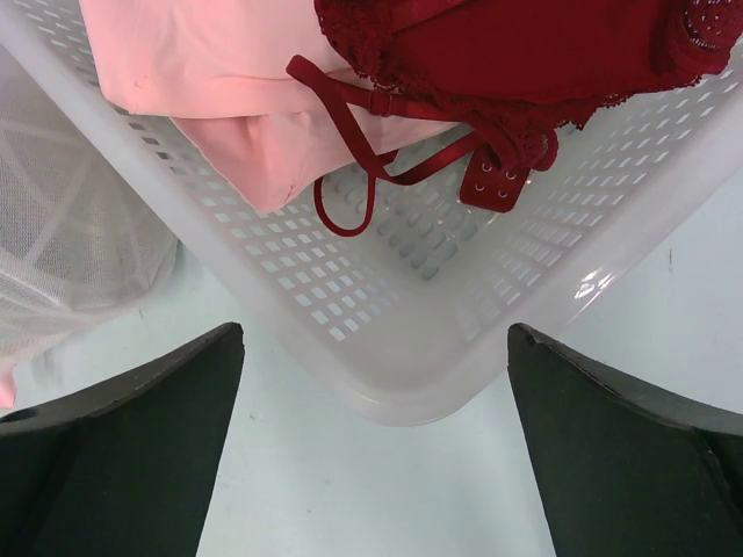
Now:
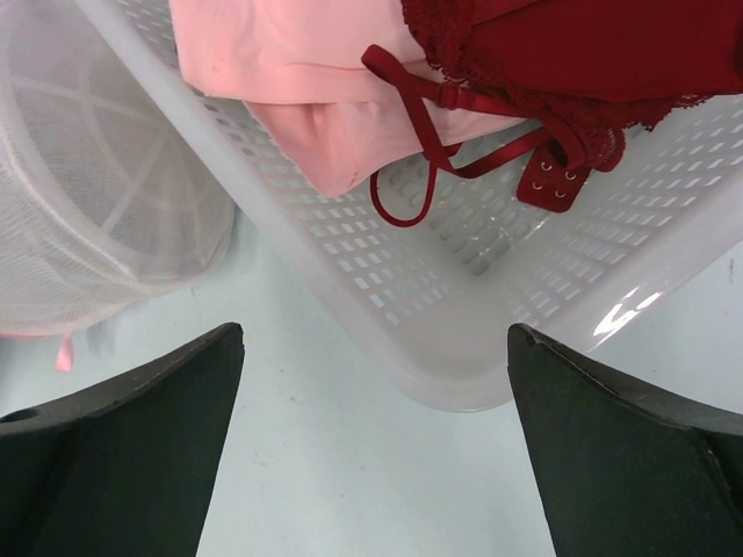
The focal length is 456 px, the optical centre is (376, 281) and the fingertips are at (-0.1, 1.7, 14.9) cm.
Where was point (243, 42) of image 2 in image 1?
[165, 56]
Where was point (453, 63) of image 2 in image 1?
[375, 71]
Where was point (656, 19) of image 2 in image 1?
[574, 21]
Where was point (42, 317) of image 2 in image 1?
out of view
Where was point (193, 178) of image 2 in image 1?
[126, 199]
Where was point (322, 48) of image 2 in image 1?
[249, 59]
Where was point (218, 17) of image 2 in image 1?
[138, 30]
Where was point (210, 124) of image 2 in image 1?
[135, 143]
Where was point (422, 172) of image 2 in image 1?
[365, 179]
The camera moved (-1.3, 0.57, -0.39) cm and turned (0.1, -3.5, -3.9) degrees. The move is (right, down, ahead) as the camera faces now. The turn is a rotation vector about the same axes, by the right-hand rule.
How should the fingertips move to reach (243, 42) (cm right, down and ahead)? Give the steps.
Match in image 1: (165, 56)
Lens distortion: small
Without the rotation = (165, 56) rotated by (-0.1, 3.5, 3.9) degrees = (213, 50)
Disparity in x = 213 − 243 = -30 px
Pixels from centre = 213 − 376 = -163 px
Depth = (focal length × move right − pixels from centre × move ahead) / disparity = (456 × (-1.3) − (-163) × (-0.39)) / (-30) = (-592.8 − 63.57) / (-30) = -656.37 / (-30) = 21.9 cm
Right of the camera ≈ -6.5 cm
Down from the camera ≈ -11.7 cm
Offset = (right, down, depth) − fingertips = (-6.5, -11.7, 21.9) − (-0.1, 1.7, 14.9) = (-6.4, -13.4, 7.0) cm
Between the fingers? no
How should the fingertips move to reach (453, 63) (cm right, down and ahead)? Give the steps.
Match in image 1: (375, 71)
Lens distortion: small
Without the rotation = (375, 71) rotated by (-0.1, 3.5, 3.9) degrees = (417, 73)
Disparity in x = 417 − 453 = -36 px
Pixels from centre = 417 − 376 = 41 px
Depth = (focal length × move right − pixels from centre × move ahead) / disparity = (456 × (-1.3) − 41 × (-0.39)) / (-36) = (-592.8 − (-15.99)) / (-36) = -576.81 / (-36) = 16.0 cm
Right of the camera ≈ 2.7 cm
Down from the camera ≈ -7.8 cm
Offset = (right, down, depth) − fingertips = (2.7, -7.8, 16.0) − (-0.1, 1.7, 14.9) = (2.8, -9.5, 1.1) cm
Between the fingers? no
